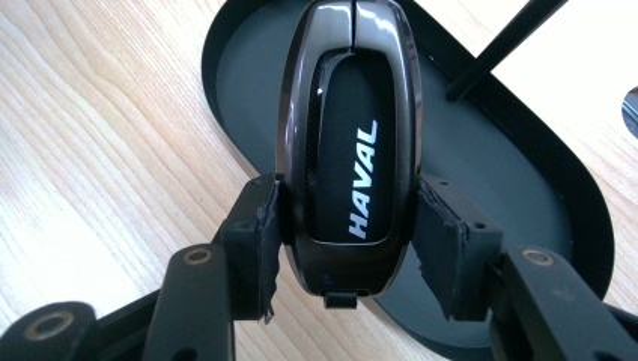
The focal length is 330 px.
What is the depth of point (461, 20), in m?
0.251
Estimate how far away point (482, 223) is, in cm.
7.2
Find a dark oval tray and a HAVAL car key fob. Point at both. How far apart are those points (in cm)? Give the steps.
Dark oval tray: at (495, 151), depth ≈ 23.1 cm
HAVAL car key fob: at (348, 142), depth ≈ 8.9 cm
Offset in the image plane ≈ 11.8 cm
Depth offset = 23.1 − 8.9 = 14.2 cm
Straight-line distance = √(offset in the image plane² + depth offset²) = √(11.8² + 14.2²) = 18.5 cm
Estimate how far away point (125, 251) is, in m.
0.215
